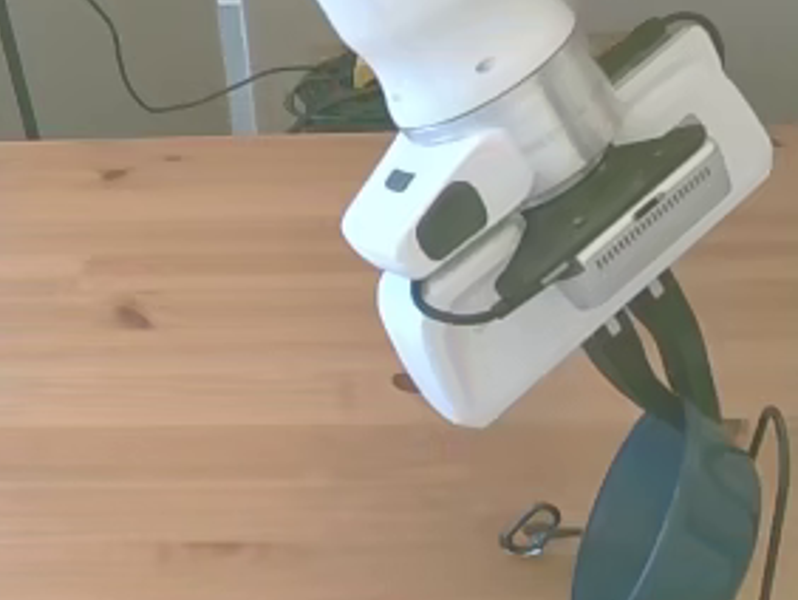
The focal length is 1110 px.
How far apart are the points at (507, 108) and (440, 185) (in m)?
0.040
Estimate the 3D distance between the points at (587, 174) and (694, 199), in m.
0.068
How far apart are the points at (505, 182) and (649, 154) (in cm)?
8.7
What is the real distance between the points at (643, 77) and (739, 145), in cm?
5.7
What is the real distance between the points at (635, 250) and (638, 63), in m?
0.084
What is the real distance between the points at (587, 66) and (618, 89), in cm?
5.0
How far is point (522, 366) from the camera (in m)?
0.482
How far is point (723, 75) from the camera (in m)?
0.498
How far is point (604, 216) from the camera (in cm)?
48.6
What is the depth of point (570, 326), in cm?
48.8
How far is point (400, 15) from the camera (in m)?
0.423
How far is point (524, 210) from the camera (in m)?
0.469
